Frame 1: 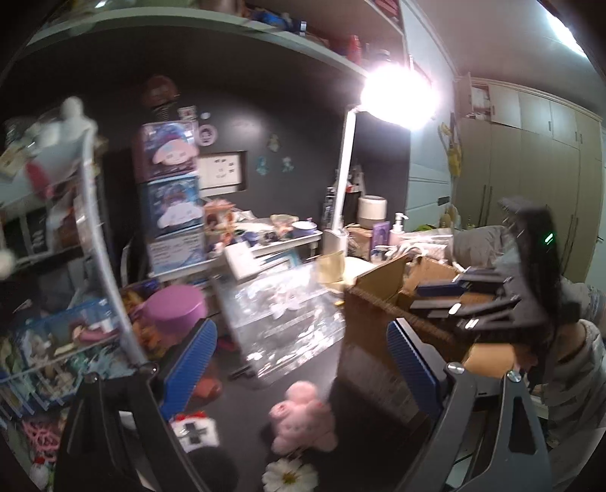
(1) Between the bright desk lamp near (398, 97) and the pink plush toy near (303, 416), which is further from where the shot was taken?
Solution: Looks like the bright desk lamp.
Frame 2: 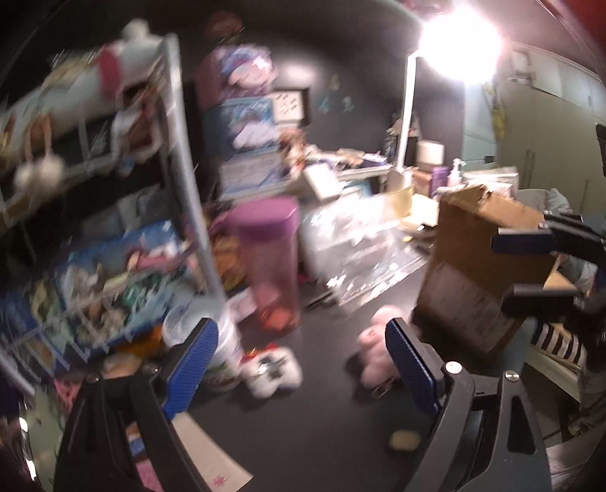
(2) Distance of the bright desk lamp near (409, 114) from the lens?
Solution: 0.434 m.
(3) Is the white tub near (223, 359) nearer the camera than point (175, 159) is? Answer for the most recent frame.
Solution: No
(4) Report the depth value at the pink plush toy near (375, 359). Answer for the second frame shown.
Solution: Close to 0.226 m.
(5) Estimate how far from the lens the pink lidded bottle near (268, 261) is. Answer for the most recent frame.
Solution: Estimated at 0.234 m.
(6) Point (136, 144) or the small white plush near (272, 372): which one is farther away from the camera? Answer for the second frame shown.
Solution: The small white plush near (272, 372) lies farther out.
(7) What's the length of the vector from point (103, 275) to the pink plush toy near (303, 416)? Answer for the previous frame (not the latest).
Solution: About 0.271 m, straight-line.
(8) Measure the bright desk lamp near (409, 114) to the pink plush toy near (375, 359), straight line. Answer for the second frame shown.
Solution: Somewhere around 0.525 m.
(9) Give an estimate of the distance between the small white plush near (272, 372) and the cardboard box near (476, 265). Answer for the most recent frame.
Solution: Just about 0.253 m.
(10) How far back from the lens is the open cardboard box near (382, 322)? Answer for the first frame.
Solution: Estimated at 0.215 m.
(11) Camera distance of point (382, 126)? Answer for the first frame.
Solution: Point (382, 126) sits about 0.647 m away.
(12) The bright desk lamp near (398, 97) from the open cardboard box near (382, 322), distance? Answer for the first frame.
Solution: Around 0.439 m.
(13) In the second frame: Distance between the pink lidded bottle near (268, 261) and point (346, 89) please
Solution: Roughly 0.547 m in a straight line.
